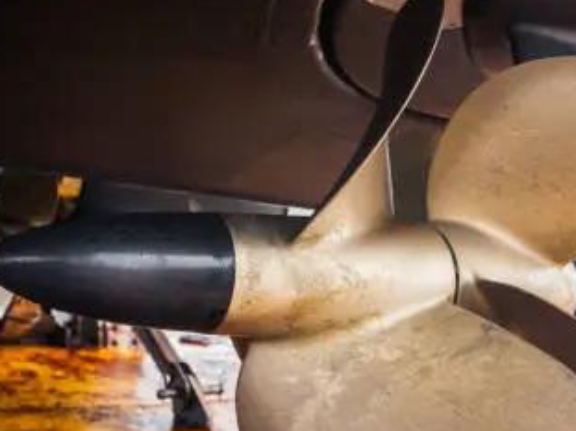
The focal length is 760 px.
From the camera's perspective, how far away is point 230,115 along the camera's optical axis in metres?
1.47

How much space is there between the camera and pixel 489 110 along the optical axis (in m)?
0.94

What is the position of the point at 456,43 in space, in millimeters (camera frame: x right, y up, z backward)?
(291, 297, -1302)

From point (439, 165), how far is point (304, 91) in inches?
18.1

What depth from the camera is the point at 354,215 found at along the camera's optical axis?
0.82 meters

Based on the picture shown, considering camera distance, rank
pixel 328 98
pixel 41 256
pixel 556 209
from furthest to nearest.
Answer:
pixel 328 98
pixel 556 209
pixel 41 256

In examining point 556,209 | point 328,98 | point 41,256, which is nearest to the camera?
point 41,256

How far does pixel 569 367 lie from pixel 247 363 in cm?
38

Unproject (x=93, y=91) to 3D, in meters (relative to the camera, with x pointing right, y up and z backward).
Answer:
(-0.33, 0.21, -1.35)

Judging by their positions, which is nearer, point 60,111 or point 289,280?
point 289,280

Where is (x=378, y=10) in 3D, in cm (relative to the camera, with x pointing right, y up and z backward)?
(13, 30, -111)

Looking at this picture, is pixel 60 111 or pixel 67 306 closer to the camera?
pixel 67 306

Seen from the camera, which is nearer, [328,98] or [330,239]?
[330,239]

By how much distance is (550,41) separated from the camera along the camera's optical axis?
1.07 m

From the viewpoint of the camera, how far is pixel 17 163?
63.3 inches

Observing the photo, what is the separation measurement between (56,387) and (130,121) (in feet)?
4.60

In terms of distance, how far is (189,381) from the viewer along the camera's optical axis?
2.11 meters

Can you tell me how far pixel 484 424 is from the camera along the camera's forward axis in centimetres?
76

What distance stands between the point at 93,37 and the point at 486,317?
2.33ft

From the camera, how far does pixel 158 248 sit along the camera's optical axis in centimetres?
72

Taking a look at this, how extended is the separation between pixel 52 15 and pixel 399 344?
0.69 meters

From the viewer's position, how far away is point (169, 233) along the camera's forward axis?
732 mm

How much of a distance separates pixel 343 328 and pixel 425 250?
140 mm
